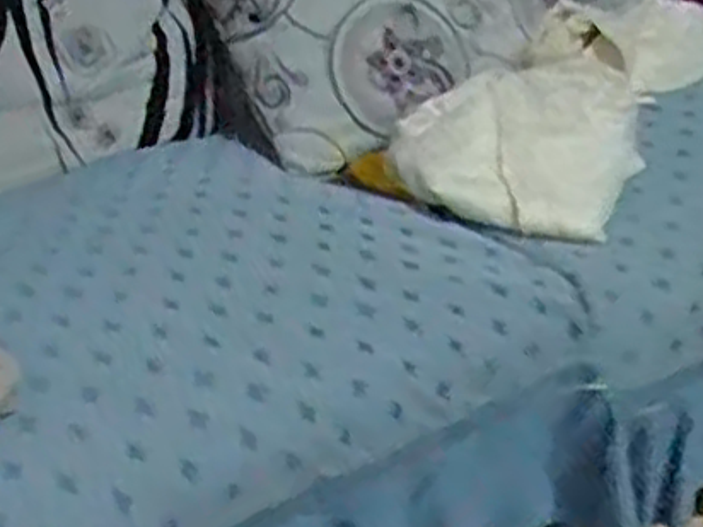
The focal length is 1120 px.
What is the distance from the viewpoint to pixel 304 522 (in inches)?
39.59

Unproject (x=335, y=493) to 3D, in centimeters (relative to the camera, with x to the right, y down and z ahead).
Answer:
(-1.5, 20.7, 102.3)

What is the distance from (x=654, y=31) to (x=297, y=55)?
1.641 ft

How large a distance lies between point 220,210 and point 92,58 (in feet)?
1.166

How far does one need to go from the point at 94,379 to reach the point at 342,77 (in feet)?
2.013

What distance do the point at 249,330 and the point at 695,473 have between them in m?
0.598

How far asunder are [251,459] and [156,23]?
28.98 inches

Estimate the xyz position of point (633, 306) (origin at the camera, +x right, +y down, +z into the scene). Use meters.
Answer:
(0.298, 0.045, 1.210)

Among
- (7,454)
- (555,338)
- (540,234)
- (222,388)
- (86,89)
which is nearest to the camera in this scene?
(7,454)

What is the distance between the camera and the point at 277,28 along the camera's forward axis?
4.739 feet

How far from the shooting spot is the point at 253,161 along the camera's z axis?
4.191 feet

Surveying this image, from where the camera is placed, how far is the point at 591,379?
3.807 ft

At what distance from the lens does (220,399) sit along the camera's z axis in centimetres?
98.6

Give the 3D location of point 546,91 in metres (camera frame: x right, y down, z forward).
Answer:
(0.238, -0.211, 1.382)

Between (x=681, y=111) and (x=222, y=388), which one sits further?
(x=681, y=111)

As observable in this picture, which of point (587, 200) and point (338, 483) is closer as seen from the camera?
point (338, 483)

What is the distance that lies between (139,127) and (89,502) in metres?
0.717

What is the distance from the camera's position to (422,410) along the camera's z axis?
3.480 ft

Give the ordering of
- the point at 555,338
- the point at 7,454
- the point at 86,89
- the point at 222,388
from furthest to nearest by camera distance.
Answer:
1. the point at 86,89
2. the point at 555,338
3. the point at 222,388
4. the point at 7,454

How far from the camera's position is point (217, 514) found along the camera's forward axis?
0.925 m

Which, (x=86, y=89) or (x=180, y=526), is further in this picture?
(x=86, y=89)

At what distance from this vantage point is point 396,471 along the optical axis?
107.2 centimetres

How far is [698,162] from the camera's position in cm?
136.5
